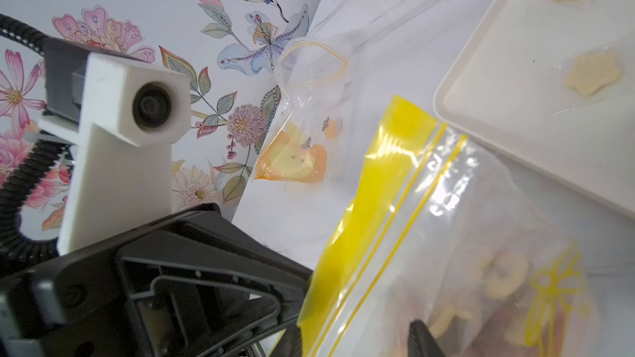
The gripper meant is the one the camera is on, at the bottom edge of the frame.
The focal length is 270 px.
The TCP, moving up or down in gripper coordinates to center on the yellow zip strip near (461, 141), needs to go 6.2 centimetres up.
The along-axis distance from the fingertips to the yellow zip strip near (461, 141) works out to 2.4 centimetres.
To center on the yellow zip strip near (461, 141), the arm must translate right.
